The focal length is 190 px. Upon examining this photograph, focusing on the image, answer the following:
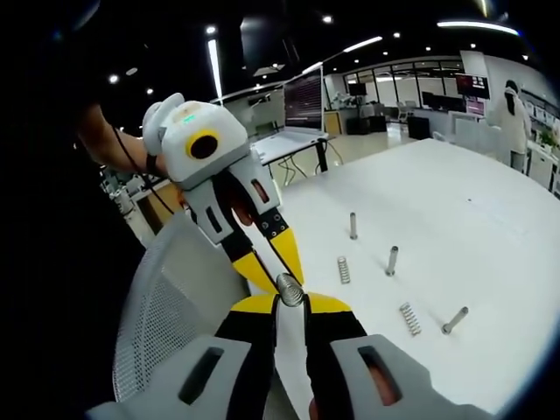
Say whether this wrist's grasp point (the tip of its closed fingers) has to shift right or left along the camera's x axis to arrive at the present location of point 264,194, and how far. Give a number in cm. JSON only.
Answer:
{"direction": "left", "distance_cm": 2.4}

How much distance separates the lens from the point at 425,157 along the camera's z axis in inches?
24.28

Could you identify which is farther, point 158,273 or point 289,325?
point 289,325

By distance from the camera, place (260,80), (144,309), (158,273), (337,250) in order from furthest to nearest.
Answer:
(260,80) > (337,250) > (158,273) > (144,309)

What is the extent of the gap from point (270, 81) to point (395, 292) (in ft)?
23.440

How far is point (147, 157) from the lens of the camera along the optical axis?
0.209 m

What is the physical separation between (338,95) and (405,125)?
218.4 centimetres

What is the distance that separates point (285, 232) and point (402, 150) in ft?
2.878

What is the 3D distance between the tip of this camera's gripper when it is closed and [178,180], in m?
0.131

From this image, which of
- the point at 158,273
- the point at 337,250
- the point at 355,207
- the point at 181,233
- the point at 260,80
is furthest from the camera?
the point at 260,80

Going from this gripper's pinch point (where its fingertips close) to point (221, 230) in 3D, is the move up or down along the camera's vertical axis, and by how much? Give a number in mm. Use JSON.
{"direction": "up", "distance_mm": 47}

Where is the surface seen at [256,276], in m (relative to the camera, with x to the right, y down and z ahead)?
(-0.024, 0.050, 0.142)

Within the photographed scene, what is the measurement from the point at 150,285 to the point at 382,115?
5.816 meters

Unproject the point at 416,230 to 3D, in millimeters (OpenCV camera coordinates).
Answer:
(269, 34, 318)

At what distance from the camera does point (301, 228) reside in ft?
1.416

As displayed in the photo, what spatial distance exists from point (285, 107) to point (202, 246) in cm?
73.0

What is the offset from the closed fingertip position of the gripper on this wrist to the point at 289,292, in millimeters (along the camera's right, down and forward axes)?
(-2, -5, 0)

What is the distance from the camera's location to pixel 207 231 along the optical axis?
15.0 centimetres

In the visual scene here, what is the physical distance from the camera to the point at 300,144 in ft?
1.823

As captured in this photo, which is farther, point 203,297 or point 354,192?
point 354,192

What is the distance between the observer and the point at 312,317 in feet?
0.258

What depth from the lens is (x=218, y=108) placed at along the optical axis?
112 mm

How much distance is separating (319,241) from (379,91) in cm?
631.3

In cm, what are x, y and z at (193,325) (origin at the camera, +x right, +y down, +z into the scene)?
(-12.6, 15.2, 19.5)

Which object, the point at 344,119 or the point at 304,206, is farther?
the point at 344,119

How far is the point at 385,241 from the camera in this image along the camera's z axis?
325 mm

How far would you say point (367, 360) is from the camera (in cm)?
4.5
